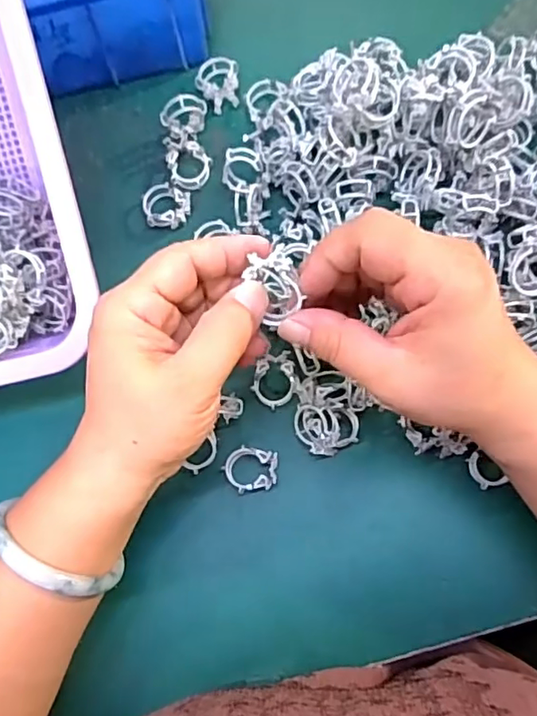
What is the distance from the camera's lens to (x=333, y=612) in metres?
0.285

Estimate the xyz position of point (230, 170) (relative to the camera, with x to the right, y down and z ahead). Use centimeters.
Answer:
(-2.4, -10.8, 36.8)

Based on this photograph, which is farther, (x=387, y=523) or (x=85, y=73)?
(x=85, y=73)

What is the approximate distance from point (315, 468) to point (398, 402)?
0.096 meters

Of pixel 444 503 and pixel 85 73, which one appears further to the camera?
pixel 85 73

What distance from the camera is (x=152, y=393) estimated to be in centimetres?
22.1

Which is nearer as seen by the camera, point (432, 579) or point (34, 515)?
point (34, 515)

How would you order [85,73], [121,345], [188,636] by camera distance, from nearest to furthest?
[121,345] < [188,636] < [85,73]

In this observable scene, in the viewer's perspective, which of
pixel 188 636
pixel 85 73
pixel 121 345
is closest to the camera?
pixel 121 345

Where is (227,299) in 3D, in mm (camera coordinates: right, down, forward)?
(-17, -21, 238)

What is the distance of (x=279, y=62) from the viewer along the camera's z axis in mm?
414

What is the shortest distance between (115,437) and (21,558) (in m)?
0.071

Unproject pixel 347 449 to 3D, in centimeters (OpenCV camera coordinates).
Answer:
(4.6, 5.7, 31.7)

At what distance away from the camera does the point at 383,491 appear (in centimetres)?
30.9

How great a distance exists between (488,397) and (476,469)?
0.094m

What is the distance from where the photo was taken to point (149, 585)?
29.6 cm

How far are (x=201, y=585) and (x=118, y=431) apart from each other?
12.4 cm

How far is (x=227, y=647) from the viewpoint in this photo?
0.282 metres

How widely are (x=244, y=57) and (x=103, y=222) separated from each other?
5.78 inches

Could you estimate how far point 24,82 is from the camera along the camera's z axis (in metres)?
0.279

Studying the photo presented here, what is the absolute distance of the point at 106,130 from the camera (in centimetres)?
39.8

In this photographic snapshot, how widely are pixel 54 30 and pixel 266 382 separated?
9.59 inches

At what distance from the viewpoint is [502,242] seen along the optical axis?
0.326m
